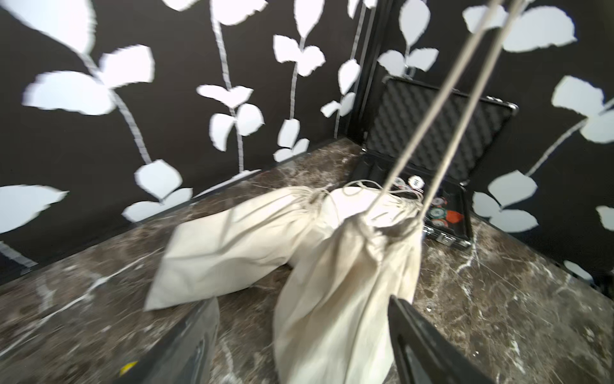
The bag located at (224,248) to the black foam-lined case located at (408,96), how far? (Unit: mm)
567
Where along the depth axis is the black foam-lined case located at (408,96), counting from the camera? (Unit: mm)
576
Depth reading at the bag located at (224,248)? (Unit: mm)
336
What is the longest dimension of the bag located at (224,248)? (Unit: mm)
271
